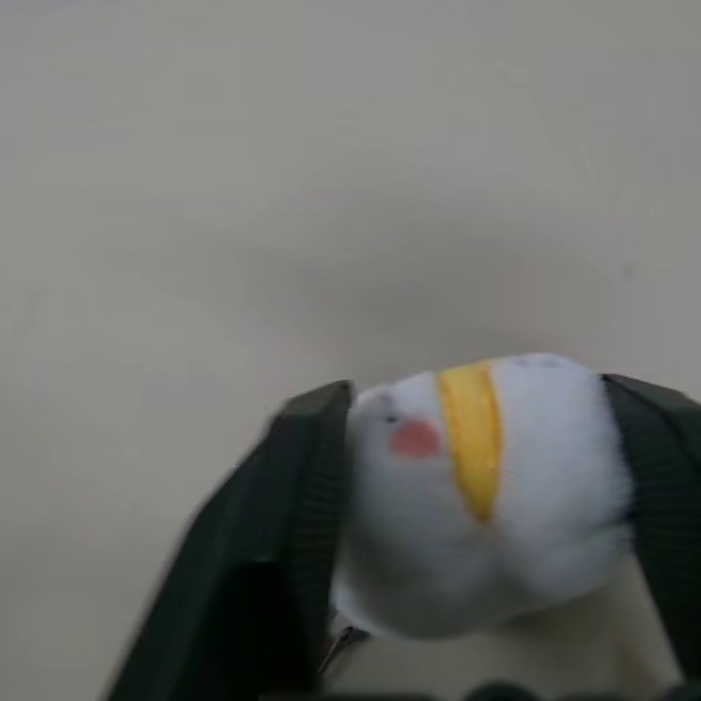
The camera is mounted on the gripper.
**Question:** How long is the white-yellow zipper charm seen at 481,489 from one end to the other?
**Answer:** 2.5cm

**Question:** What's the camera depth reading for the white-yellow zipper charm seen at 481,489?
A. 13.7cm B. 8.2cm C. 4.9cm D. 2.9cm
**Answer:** B

